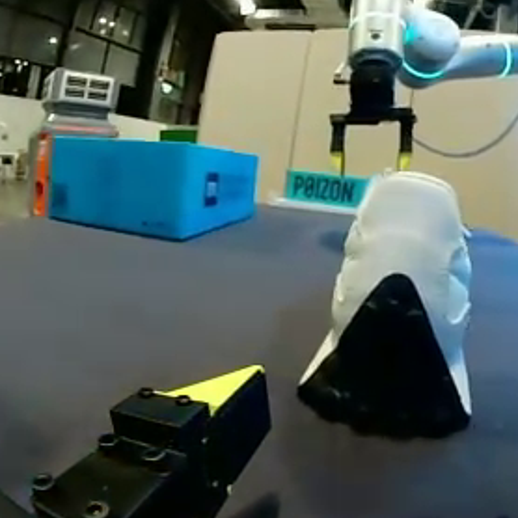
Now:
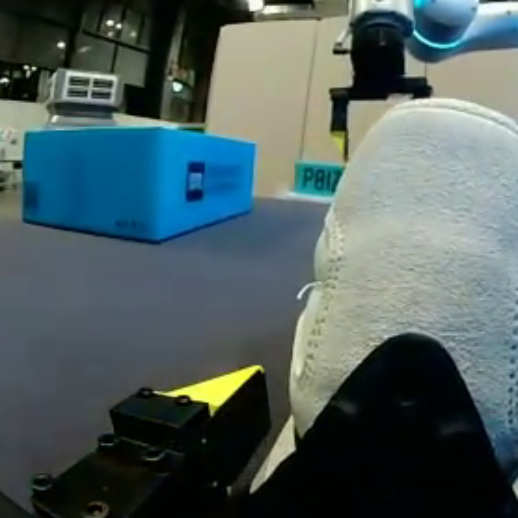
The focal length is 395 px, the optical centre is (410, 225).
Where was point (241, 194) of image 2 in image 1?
[246, 201]
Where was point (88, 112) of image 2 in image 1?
[84, 112]
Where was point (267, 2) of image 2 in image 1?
[259, 6]
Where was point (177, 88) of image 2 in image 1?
[167, 89]
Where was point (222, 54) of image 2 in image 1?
[217, 61]
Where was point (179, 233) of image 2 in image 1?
[198, 234]
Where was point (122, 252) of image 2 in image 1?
[153, 248]
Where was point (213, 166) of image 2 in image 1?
[225, 176]
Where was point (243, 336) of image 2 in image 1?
[273, 310]
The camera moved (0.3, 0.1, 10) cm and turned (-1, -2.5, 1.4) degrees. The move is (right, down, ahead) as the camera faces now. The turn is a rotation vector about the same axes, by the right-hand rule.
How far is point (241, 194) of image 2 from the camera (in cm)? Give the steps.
Match in image 1: (246, 201)
Lens distortion: too large to triangulate
Depth by eye ≈ 69.2 cm
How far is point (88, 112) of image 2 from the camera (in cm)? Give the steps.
Match in image 1: (84, 112)
Lens distortion: too large to triangulate
Depth by eye ≈ 222.6 cm
